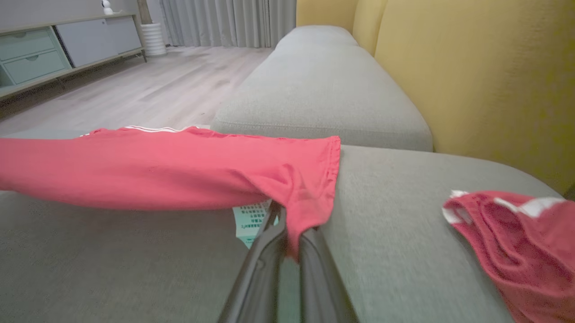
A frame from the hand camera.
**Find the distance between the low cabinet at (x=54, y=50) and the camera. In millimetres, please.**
1597

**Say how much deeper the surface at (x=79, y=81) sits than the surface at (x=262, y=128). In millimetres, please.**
1496

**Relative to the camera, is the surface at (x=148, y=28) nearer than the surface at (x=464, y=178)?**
no

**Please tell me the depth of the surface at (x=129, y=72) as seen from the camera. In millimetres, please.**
2192

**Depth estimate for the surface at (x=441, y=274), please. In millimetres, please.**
186

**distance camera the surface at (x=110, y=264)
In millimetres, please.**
188

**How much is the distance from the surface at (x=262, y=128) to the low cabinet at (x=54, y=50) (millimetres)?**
2238

